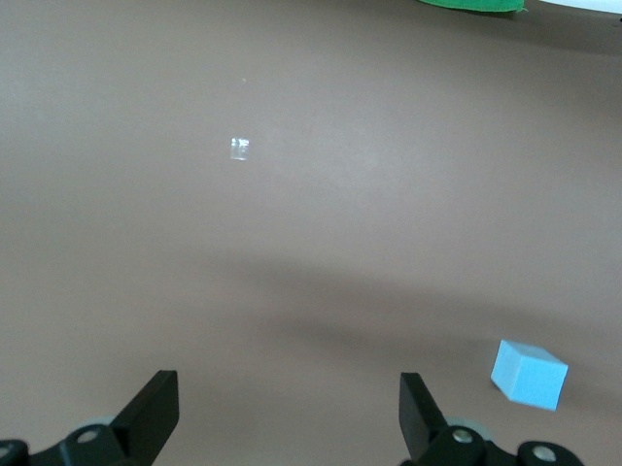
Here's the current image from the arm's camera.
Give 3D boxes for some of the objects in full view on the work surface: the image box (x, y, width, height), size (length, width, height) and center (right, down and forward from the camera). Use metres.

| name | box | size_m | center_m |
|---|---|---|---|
| light blue cube | [491, 340, 77, 71] | [0.073, 0.070, 0.052] | [0.293, 0.188, 0.505] |

